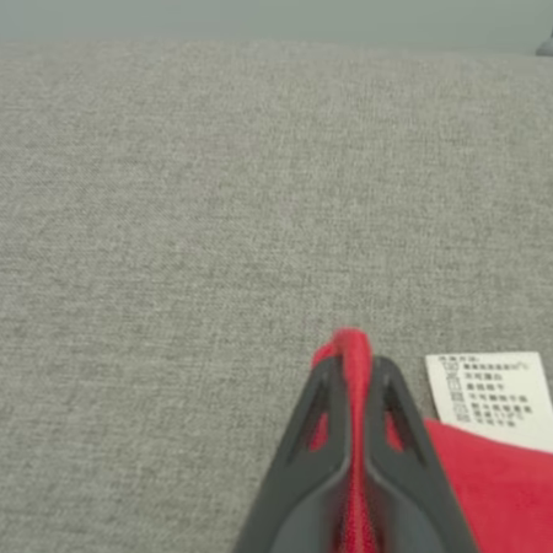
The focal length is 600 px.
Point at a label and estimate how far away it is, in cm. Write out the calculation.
Location: (488, 386)
Opposite edges: (435, 403), (552, 403)
Size in pixels = 552 - 435 = 117 px
Physical size: about 2.5 cm
Depth = focal length * physical size / size in pixels = 600 * 2.5 / 117 = 12.8 cm
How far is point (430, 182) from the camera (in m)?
0.180
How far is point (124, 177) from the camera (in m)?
0.183
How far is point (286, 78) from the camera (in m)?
0.224
